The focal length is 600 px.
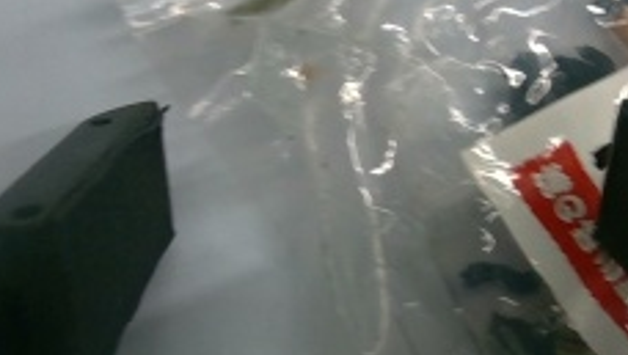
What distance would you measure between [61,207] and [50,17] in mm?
58

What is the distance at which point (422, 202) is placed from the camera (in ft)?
0.374

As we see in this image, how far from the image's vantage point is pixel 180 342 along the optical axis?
9.9 centimetres

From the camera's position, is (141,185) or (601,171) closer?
(141,185)

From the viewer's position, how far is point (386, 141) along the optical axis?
0.116 meters

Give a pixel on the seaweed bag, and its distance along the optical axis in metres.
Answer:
(425,183), 0.115 metres

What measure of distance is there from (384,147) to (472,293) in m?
0.032

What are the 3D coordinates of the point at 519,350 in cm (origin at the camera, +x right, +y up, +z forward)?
(3.7, -3.1, 10.6)

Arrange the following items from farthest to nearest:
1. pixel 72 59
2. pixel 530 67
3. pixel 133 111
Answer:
pixel 530 67 → pixel 72 59 → pixel 133 111

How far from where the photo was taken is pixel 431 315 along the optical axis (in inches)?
4.27

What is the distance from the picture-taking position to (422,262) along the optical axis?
11.1cm

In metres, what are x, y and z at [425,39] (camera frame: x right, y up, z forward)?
(0.024, 0.029, 0.124)

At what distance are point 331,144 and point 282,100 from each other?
0.50 inches

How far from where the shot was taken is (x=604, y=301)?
0.305 feet

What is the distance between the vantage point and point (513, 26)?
0.130 metres

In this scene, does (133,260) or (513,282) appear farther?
(513,282)

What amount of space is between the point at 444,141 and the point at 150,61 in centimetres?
5.8

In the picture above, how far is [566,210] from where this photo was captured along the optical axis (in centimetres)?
9.9
